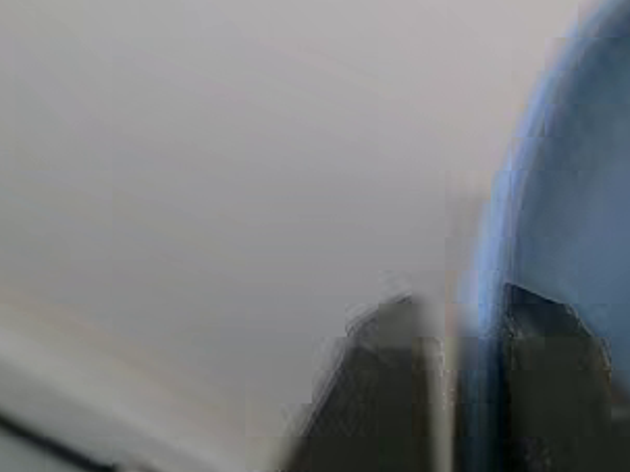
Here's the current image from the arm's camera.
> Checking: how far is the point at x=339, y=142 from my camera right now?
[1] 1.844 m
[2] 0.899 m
2
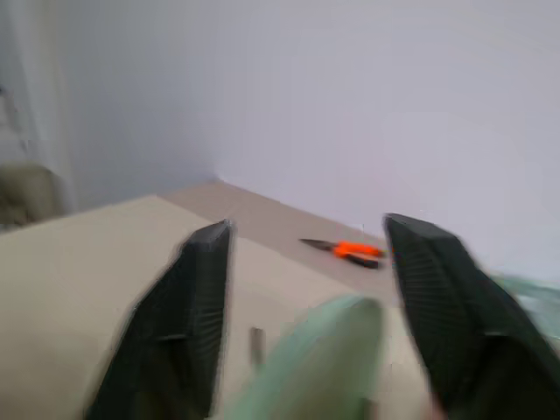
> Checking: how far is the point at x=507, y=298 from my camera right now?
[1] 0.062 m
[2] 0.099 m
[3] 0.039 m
1
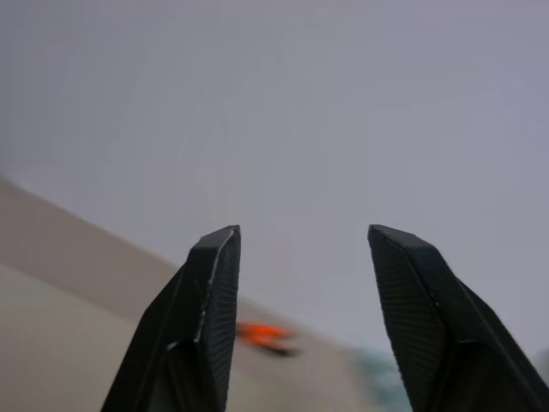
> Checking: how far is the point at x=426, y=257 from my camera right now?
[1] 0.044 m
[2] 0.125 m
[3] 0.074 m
3
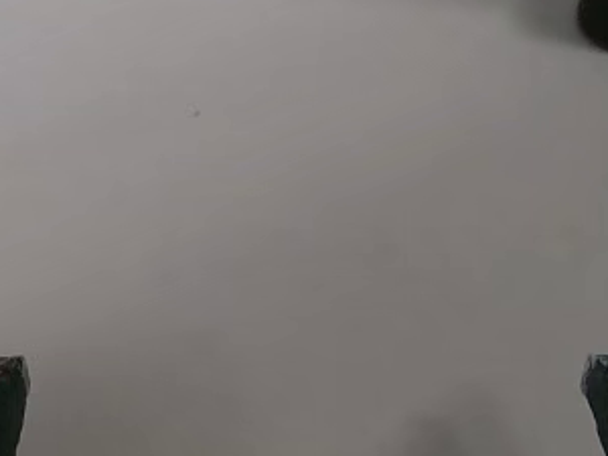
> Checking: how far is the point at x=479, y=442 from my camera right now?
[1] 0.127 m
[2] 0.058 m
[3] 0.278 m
1
